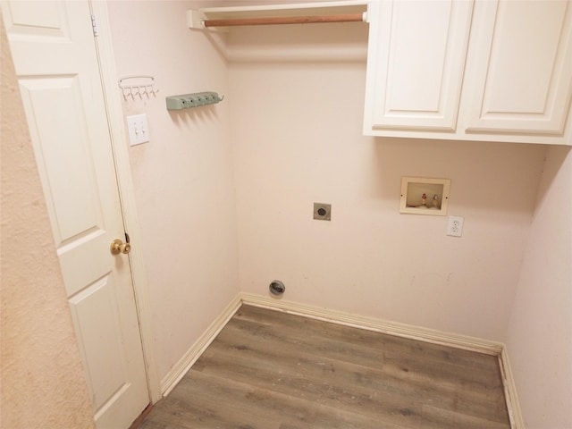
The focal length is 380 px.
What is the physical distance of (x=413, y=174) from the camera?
2195 mm

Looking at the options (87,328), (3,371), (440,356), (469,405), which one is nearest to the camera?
(3,371)

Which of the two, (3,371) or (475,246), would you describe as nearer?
(3,371)

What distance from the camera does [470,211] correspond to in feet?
7.08

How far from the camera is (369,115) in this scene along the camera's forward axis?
1.83m

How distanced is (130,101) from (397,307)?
1986 mm

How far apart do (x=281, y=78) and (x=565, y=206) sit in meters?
1.59

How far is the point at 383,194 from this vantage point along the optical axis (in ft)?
7.53

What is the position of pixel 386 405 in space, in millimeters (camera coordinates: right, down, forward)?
(529, 1005, 1999)

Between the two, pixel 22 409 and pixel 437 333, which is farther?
pixel 437 333

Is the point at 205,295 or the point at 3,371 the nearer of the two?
the point at 3,371

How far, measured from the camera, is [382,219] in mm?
2344

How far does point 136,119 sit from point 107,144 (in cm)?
21

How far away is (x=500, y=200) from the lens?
2.09 meters

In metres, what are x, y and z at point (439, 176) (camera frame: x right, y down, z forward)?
(0.87, -0.22, 2.15)

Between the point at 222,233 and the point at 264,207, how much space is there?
335 mm

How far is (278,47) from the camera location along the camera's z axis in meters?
2.23

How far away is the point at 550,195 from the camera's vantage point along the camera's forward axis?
1814mm

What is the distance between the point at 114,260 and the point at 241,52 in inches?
56.7

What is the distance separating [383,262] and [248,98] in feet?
4.43

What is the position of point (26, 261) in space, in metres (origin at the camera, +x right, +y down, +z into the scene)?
(-0.35, 0.06, 0.51)

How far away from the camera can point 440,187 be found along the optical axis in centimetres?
220

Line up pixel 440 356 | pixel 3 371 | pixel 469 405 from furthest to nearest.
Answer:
1. pixel 440 356
2. pixel 469 405
3. pixel 3 371
